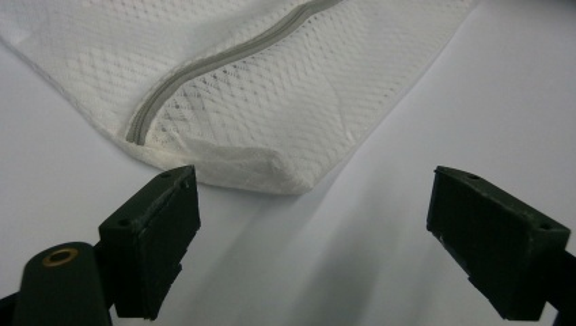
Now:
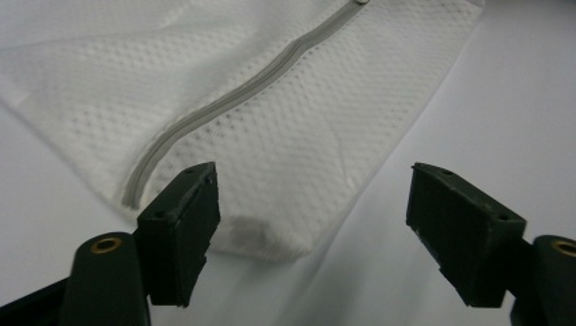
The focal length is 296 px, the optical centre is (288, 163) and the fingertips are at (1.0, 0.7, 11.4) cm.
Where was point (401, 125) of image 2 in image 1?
[400, 88]
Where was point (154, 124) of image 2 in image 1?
[159, 71]
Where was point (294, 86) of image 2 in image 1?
[298, 46]
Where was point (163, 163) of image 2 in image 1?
[170, 103]
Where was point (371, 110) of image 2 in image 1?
[371, 74]
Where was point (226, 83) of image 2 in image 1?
[233, 37]
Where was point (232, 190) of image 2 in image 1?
[238, 131]
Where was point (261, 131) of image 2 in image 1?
[266, 83]
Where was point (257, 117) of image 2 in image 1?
[262, 70]
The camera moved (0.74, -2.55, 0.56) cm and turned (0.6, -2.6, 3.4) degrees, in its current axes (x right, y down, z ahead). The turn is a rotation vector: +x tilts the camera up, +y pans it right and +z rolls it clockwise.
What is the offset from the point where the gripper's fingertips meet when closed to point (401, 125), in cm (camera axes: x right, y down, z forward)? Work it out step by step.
In image 1: (400, 88)
Lens distortion: small
With the camera's turn undone = (400, 88) rotated by (-0.6, 2.6, -3.4) degrees = (411, 83)
Shift in y = 83 - 125 = -42 px
Pixels from centre = 83 - 163 = -80 px
Depth = (focal length × move down - pixels from centre × move ahead) / shift = (296 × (-2.55) - (-80) × 0.56) / (-42) = (-754.8 - (-44.8)) / (-42) = -710 / (-42) = 16.9 cm
Right of the camera = (x - centre x) × depth / focal length = (401 - 288) × 16.9 / 296 = 6.5 cm
Down from the camera = (y - centre y) × depth / focal length = (125 - 163) × 16.9 / 296 = -2.2 cm
Offset = (right, down, depth) - fingertips = (6.5, -2.2, 16.9) - (1.0, 0.7, 11.4) = (5.5, -2.9, 5.5) cm
Would the fingertips close on that exact spot? no
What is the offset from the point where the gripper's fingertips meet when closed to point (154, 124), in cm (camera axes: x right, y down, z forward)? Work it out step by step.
In image 1: (159, 71)
Lens distortion: small
With the camera's turn undone = (159, 71) rotated by (-0.6, 2.6, -3.4) degrees = (170, 83)
Shift in y = 83 - 124 = -41 px
Pixels from centre = 83 - 163 = -80 px
Depth = (focal length × move down - pixels from centre × move ahead) / shift = (296 × (-2.55) - (-80) × 0.56) / (-41) = (-754.8 - (-44.8)) / (-41) = -710 / (-41) = 17.3 cm
Right of the camera = (x - centre x) × depth / focal length = (154 - 288) × 17.3 / 296 = -7.8 cm
Down from the camera = (y - centre y) × depth / focal length = (124 - 163) × 17.3 / 296 = -2.3 cm
Offset = (right, down, depth) - fingertips = (-7.8, -2.3, 17.3) - (1.0, 0.7, 11.4) = (-8.8, -3.0, 5.9) cm
Would the fingertips close on that exact spot? no
